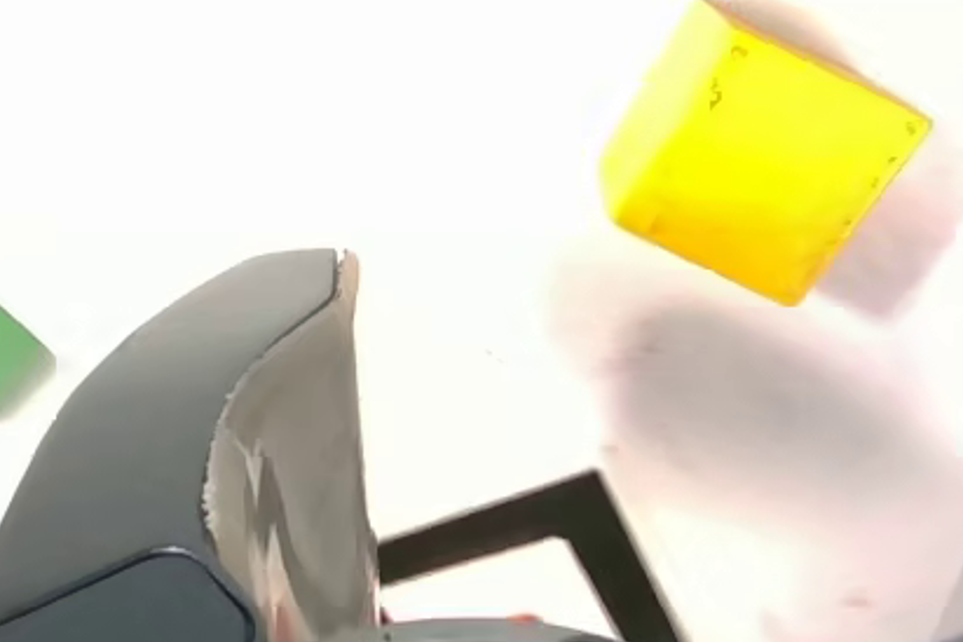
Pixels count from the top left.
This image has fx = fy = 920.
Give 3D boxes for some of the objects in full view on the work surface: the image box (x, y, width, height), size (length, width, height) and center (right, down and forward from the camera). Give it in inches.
- yellow cube: [602, 0, 328, 305]; [1.7, 1.6, 1.6]; [2.0, -1.4, 7.5] in

